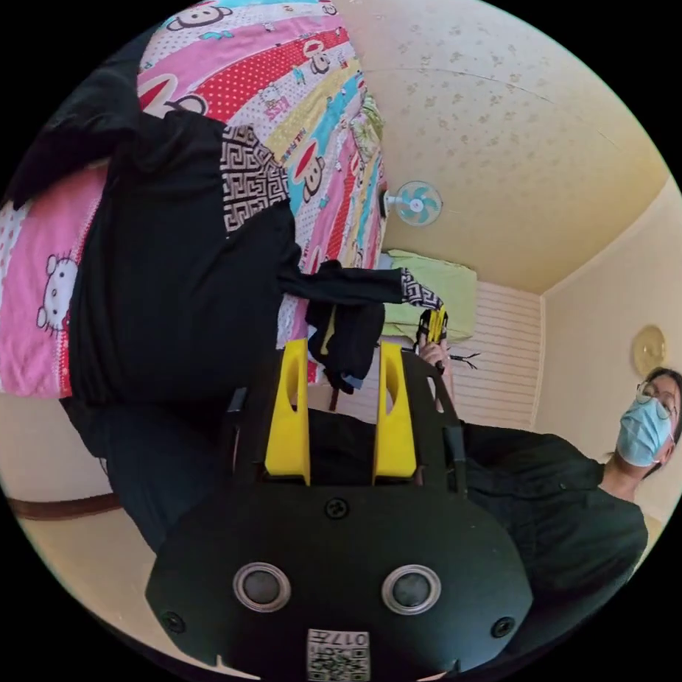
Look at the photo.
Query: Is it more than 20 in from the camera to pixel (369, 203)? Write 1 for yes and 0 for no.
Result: 1
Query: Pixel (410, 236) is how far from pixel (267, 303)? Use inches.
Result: Just about 89.3 in.
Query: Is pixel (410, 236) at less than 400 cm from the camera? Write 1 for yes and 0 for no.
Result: 1
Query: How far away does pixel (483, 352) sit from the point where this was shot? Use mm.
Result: Close to 2422 mm.
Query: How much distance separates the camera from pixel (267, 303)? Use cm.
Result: 49.2 cm.
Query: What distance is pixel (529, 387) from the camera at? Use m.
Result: Estimated at 2.147 m.
